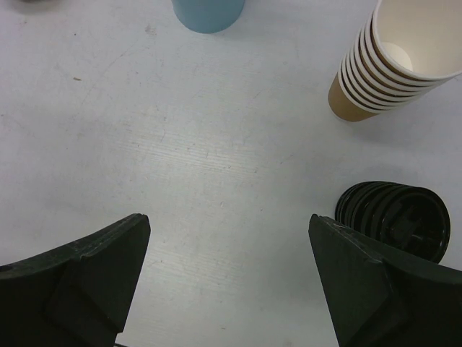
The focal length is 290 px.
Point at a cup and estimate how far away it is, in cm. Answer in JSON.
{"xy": [203, 16], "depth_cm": 37.2}
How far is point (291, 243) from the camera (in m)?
0.380
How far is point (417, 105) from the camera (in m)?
0.386
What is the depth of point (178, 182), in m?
0.395
